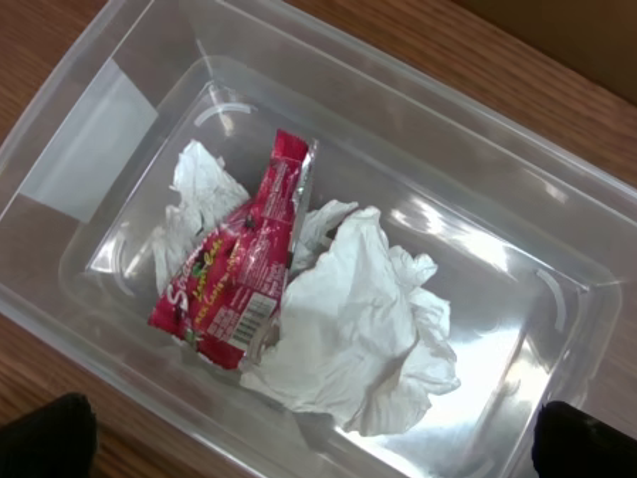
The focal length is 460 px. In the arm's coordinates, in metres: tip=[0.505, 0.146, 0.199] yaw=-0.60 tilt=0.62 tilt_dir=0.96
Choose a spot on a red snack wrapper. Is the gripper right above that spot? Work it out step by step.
Red snack wrapper: pixel (219, 304)
Spot straight below the gripper: (309, 365)
Offset right in the picture ≈ -0.052 m
Offset up in the picture ≈ 0.033 m
Picture right, in the arm's axes = (cos(yaw), sin(yaw)) = (cos(-0.60), sin(-0.60)) = (0.825, -0.565)
Picture up, in the arm's axes = (-sin(yaw), cos(yaw)) = (0.565, 0.825)
Move = offset right * picture right + offset up * picture up = -0.052 * (0.825, -0.565) + 0.033 * (0.565, 0.825) = (-0.024, 0.057) m
New position = tip + move = (0.505, 0.146) + (-0.024, 0.057) = (0.481, 0.203) m
Distance to move = sqrt((-0.024)^2 + 0.057^2) = 0.062 m
Lined up (within 0.02 m)? 0.062 >= 0.02, so no
